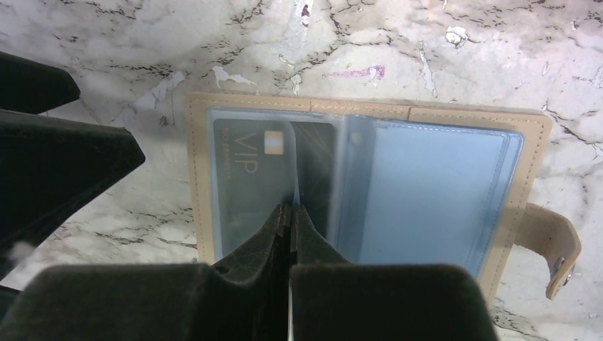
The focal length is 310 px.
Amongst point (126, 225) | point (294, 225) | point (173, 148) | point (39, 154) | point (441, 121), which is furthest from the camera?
point (126, 225)

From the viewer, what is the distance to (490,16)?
0.119 metres

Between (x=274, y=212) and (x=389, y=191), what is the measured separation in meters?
0.053

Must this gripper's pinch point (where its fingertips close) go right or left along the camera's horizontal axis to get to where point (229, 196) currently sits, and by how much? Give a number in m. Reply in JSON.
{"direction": "left", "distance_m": 0.033}

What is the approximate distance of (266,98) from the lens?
0.460ft

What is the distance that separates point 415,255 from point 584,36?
0.111 meters

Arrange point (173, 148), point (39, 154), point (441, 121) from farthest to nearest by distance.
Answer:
point (173, 148), point (441, 121), point (39, 154)

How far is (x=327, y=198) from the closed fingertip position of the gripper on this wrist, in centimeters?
1.8

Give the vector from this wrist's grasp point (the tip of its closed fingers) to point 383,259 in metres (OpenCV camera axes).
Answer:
(0.044, 0.024, 0.002)

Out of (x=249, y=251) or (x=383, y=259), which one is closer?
(x=249, y=251)

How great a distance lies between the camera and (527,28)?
0.389 feet

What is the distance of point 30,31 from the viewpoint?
0.144 metres

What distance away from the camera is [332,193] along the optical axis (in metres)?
0.149

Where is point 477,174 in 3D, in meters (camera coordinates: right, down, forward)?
(0.076, 0.001, 0.134)

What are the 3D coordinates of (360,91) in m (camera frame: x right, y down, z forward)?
(0.025, -0.035, 0.135)

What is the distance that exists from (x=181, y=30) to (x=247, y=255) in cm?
10.7

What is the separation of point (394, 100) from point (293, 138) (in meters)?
0.048

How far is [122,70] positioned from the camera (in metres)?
0.145

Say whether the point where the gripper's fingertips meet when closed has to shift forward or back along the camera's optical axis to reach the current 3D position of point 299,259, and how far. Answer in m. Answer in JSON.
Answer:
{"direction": "back", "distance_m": 0.068}

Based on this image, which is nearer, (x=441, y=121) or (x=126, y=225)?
(x=441, y=121)

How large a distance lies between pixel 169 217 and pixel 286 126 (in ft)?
0.284

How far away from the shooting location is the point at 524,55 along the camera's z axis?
122 mm

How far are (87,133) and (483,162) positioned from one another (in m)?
0.149

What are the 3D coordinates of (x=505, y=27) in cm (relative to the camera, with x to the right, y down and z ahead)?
(7.9, -5.7, 11.9)

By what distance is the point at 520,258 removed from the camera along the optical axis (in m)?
0.153

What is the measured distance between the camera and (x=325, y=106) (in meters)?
0.138

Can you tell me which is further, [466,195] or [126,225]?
[126,225]
